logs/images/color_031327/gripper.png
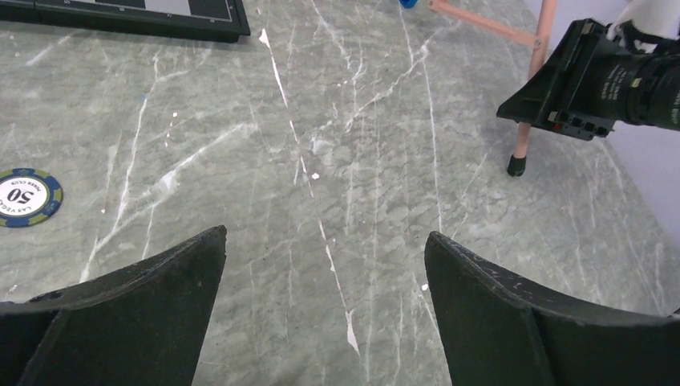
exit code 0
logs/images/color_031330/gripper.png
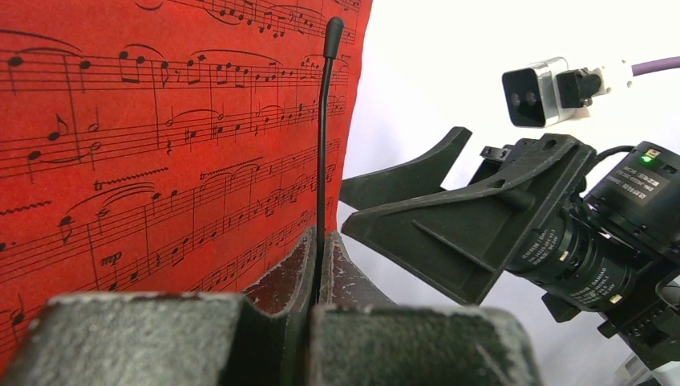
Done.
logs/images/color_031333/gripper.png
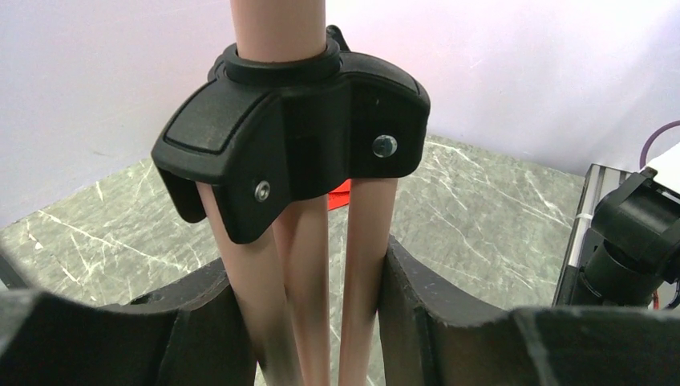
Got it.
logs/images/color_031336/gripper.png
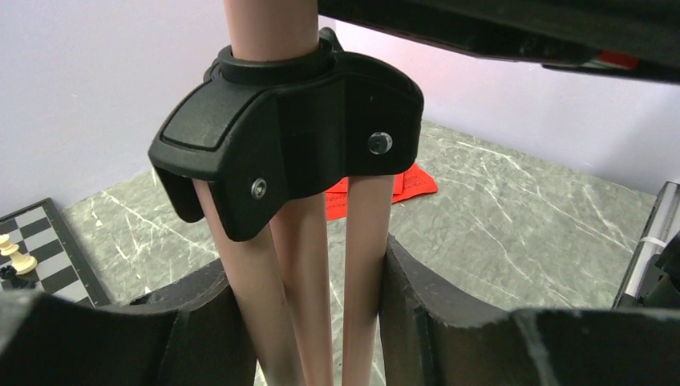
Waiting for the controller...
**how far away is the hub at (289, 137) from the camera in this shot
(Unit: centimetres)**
About 7.4 cm

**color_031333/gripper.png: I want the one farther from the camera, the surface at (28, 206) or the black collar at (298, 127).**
The surface at (28, 206)

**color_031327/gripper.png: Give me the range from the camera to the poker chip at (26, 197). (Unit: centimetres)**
About 21.6 cm

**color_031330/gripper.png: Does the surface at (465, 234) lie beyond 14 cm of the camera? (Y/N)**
Y

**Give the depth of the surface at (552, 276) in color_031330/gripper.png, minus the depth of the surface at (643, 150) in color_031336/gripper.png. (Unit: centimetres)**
-30.4 cm

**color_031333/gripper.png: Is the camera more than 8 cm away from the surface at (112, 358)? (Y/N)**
N

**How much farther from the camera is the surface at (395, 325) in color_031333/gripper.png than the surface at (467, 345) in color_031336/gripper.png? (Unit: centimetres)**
4.1 cm

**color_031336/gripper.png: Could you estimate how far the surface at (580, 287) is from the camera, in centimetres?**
About 40.0 cm

